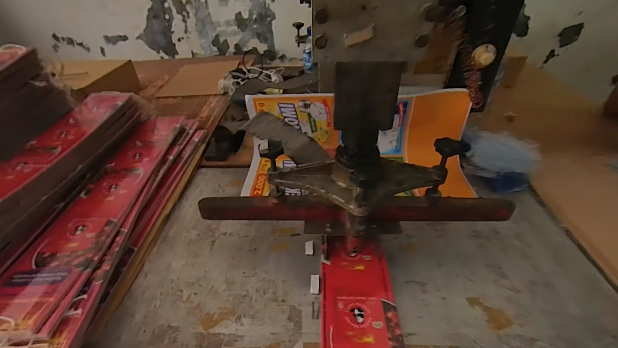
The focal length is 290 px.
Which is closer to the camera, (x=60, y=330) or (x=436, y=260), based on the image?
(x=60, y=330)

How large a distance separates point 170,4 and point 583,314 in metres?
2.010

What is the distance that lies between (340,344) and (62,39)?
7.598 ft

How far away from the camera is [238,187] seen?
0.634m

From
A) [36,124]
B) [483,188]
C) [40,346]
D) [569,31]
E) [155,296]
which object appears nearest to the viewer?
[40,346]

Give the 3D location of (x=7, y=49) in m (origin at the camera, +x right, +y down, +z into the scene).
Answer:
(-0.681, -0.283, 0.661)

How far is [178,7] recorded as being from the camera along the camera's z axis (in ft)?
5.326

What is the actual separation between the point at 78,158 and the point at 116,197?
4.64 inches

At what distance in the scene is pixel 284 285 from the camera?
1.458ft

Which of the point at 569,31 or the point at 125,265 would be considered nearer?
the point at 125,265

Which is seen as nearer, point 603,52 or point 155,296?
point 155,296

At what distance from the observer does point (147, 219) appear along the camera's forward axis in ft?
1.760

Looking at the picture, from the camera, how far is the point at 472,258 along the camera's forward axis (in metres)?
0.470

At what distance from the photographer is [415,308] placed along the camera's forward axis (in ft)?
1.345

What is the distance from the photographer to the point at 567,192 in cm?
58.1

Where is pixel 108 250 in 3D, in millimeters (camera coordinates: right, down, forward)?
(-310, 117, 451)

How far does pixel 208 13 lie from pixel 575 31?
1.990 meters

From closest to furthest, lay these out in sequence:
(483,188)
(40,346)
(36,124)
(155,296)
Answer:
(40,346) < (155,296) < (483,188) < (36,124)

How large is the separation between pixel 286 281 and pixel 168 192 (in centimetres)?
32.2

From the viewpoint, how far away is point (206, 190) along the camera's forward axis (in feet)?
2.064

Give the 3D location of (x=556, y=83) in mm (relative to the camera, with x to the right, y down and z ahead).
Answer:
(884, -321, 1042)

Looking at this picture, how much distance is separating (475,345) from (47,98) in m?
1.008

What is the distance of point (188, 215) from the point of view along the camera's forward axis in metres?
0.569
